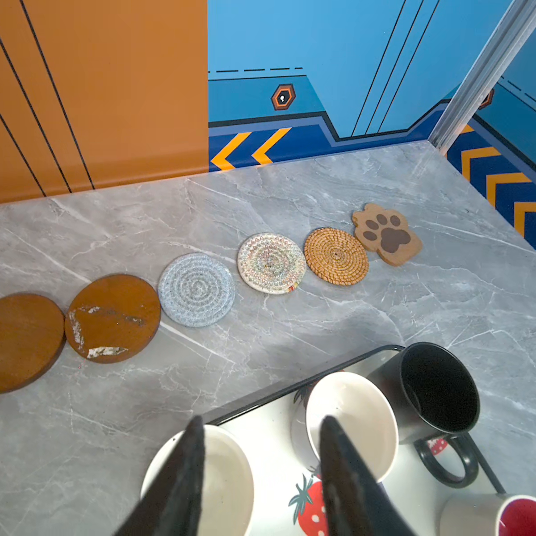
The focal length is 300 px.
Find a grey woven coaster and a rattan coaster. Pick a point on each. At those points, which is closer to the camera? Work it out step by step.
Grey woven coaster: pixel (195, 283), depth ≈ 41.9 cm
Rattan coaster: pixel (335, 253), depth ≈ 48.9 cm
Depths: 41.9 < 48.9
Closer to the camera: grey woven coaster
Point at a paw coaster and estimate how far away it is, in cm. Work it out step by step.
Pixel: (383, 231)
Edges: (365, 206), (405, 262)
Size in the image = sqrt((405 - 365)^2 + (262 - 206)^2) = 69 px
Actual size ≈ 12.0 cm
Depth = focal length * actual size / size in the image = 300 * 12.0 / 69 = 52.2 cm
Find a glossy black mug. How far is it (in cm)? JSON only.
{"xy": [424, 380], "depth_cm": 34.8}
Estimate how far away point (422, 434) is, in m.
0.290
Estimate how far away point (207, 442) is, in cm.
24.0
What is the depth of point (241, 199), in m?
0.529
